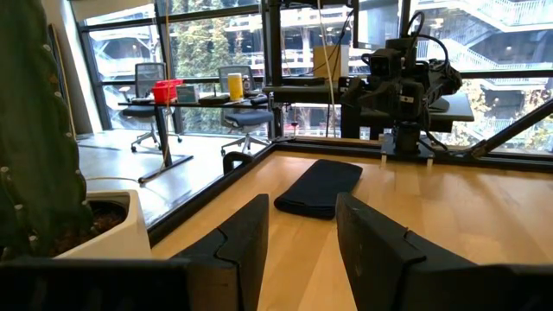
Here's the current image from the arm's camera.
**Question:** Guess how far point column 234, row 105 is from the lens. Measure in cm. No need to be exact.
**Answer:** 200 cm, roughly.

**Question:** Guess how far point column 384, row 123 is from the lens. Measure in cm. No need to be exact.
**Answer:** 99 cm, roughly.

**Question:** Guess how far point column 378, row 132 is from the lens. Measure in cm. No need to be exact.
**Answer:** 101 cm, roughly.

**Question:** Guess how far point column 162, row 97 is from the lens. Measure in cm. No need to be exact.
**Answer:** 222 cm, roughly.

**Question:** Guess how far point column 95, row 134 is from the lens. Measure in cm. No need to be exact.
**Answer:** 395 cm, roughly.

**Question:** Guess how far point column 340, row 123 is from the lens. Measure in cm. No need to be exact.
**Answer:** 108 cm, roughly.

